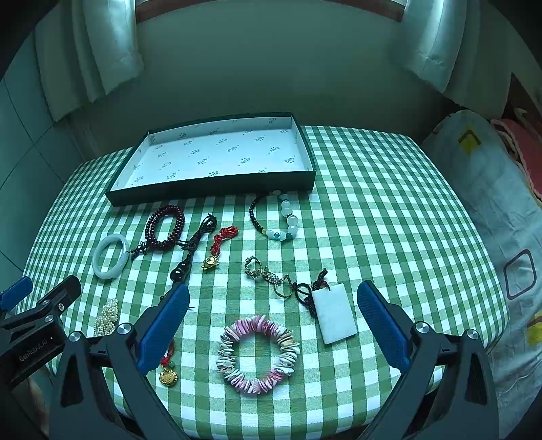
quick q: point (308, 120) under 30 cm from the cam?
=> No.
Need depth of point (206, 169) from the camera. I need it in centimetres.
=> Approx. 32.0 cm.
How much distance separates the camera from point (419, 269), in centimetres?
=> Approx. 21.4 cm.
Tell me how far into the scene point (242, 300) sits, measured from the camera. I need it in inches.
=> Approx. 7.7 in.
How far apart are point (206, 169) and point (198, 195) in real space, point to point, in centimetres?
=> Approx. 6.5 cm.
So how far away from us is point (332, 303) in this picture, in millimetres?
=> Approx. 184 mm.
